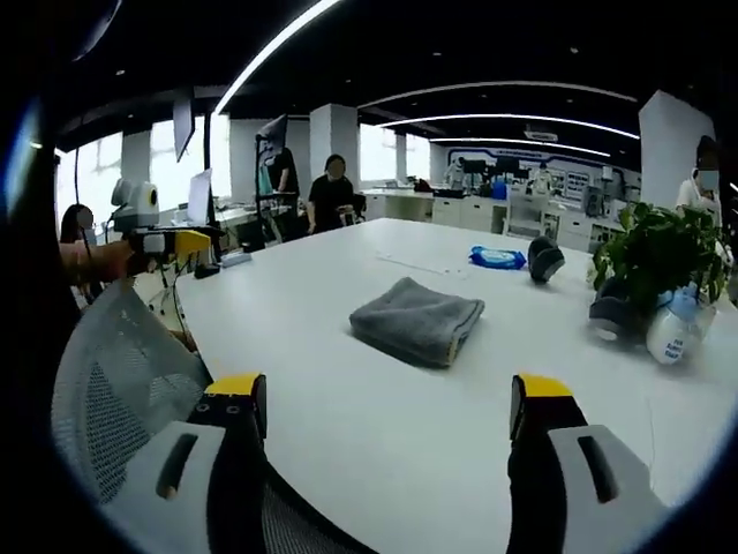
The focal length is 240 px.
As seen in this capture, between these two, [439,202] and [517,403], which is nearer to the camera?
[517,403]

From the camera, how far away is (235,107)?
3.363 m

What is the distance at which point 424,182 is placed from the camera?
3948 mm

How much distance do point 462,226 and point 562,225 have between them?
1235mm

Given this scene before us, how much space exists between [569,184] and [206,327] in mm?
7286

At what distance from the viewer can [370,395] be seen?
275mm

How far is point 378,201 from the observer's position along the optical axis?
361.1cm

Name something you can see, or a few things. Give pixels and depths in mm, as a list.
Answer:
- grey towel [416,319]: 366 mm

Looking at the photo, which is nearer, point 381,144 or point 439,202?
point 439,202

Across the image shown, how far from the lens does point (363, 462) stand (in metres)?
0.187

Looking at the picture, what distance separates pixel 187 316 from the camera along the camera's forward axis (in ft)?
1.371

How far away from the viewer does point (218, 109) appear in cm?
281.9

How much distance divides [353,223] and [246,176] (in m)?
3.118

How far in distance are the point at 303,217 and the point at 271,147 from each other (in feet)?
2.828

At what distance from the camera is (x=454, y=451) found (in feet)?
0.631

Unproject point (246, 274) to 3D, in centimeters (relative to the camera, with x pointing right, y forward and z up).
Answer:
(-41.4, 65.6, -1.6)

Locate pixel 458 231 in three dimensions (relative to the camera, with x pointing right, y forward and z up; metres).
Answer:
(0.357, 1.108, 0.178)

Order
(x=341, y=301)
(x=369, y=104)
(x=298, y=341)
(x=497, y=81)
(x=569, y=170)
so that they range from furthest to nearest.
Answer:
(x=569, y=170), (x=369, y=104), (x=497, y=81), (x=341, y=301), (x=298, y=341)
